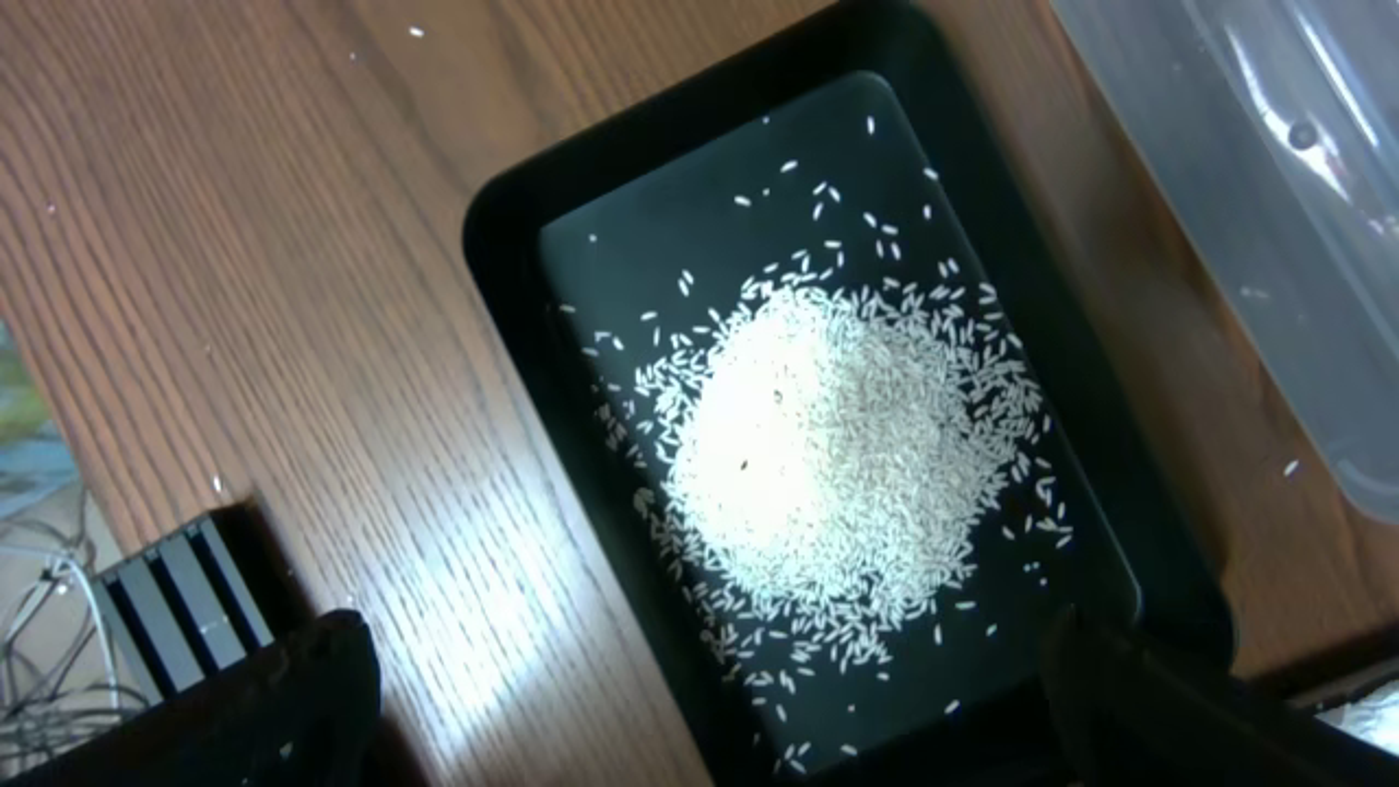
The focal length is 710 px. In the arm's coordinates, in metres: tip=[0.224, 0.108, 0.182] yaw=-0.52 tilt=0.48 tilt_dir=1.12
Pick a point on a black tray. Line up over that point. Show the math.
Black tray: pixel (608, 215)
Spot straight below the gripper: (719, 489)
Offset right in the picture ≈ -0.046 m
Offset up in the picture ≈ 0.110 m
Picture right, in the arm's axes = (cos(yaw), sin(yaw)) = (cos(-0.52), sin(-0.52)) = (0.868, -0.497)
Picture up, in the arm's axes = (-sin(yaw), cos(yaw)) = (0.497, 0.868)
Move = offset right × picture right + offset up × picture up = -0.046 × (0.868, -0.497) + 0.110 × (0.497, 0.868) = (0.015, 0.118) m
New position = tip + move = (0.224, 0.108) + (0.015, 0.118) = (0.239, 0.226) m
Length of the move = √(0.015² + 0.118²) = 0.119 m
Lined up already (within 0.02 m)? 0.119 ≥ 0.02, so no
